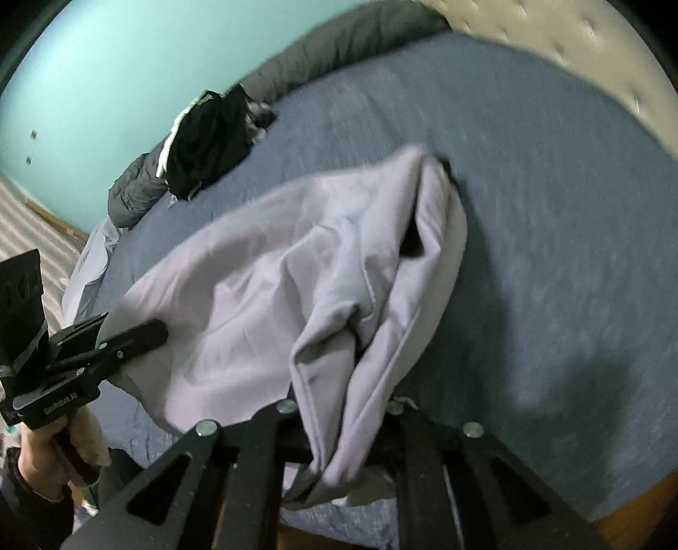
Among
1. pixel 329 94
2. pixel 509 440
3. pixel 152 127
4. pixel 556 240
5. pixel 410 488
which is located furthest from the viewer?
pixel 152 127

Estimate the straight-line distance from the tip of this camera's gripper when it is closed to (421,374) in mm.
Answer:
110

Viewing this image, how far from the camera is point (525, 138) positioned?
24.0 centimetres

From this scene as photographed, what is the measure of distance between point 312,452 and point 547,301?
0.718 feet

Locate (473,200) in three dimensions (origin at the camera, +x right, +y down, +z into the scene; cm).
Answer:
(15.0, -9.3, 25.2)

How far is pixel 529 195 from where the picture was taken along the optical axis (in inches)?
8.65

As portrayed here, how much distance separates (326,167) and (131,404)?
68.7 centimetres

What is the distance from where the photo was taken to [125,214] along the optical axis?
986 mm

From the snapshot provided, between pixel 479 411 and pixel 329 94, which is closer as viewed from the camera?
pixel 479 411

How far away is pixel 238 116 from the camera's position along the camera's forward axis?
0.621m

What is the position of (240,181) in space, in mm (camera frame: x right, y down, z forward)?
(-241, -253, 581)

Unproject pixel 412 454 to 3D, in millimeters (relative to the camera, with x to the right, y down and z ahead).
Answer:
(20, 46, 58)

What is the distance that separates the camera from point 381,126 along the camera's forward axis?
1.336 ft

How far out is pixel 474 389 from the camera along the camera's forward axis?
0.176 metres

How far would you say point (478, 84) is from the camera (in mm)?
326

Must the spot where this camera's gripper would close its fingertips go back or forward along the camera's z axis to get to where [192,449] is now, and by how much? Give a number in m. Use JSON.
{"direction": "back", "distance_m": 0.074}

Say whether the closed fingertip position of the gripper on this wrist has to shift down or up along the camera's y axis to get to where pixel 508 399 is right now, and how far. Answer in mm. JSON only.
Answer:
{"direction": "down", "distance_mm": 54}

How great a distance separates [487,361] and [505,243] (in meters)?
0.116

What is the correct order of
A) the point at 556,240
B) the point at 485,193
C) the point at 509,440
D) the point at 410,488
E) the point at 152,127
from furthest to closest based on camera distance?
1. the point at 152,127
2. the point at 485,193
3. the point at 556,240
4. the point at 509,440
5. the point at 410,488

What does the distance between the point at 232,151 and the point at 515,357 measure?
77.8cm

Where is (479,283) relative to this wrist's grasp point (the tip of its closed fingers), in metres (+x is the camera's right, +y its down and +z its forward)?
(0.127, -0.037, 0.082)

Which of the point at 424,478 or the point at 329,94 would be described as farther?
the point at 329,94

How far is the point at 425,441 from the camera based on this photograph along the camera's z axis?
0.062 metres

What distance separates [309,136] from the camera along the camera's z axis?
1.711 feet

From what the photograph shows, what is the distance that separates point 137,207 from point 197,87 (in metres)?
0.696

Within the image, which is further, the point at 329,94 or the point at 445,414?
the point at 329,94

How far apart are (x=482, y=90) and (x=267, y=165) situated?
48.8cm
